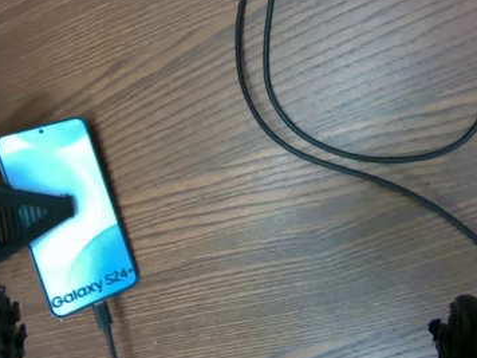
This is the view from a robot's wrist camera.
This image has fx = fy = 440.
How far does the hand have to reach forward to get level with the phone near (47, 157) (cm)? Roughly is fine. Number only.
27
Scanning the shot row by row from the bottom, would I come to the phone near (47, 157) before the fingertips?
no
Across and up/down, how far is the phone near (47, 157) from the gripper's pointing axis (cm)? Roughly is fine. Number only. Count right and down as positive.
[-17, 9]
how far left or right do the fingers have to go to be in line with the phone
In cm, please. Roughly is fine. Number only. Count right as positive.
-17
